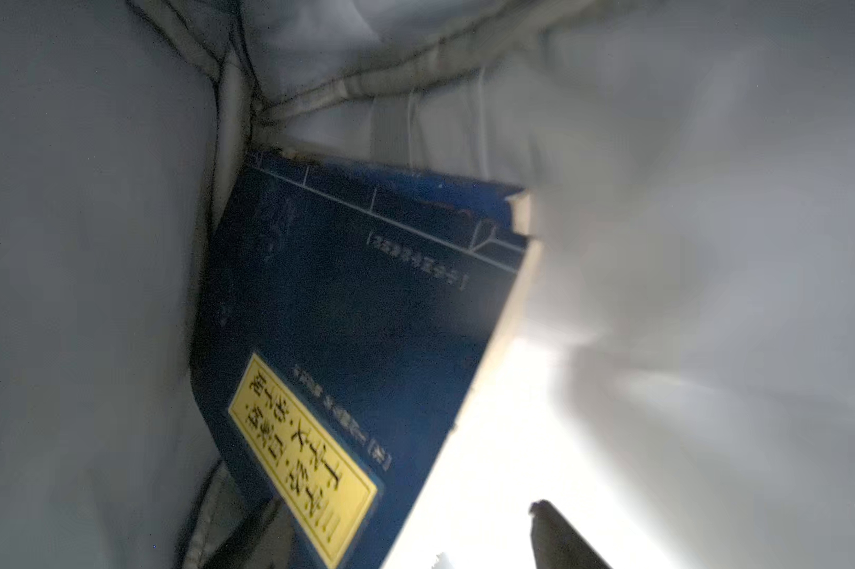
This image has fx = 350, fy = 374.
The navy book seen at 351,326, left of the hand or right of it?
Left.

Compute the up-down displacement of the navy book seen at 351,326 from the gripper's pointing axis in the end effector's frame.
24 millimetres up.

Along the approach vector, what's the offset from the TCP to the navy book seen at 351,326?
55 millimetres.

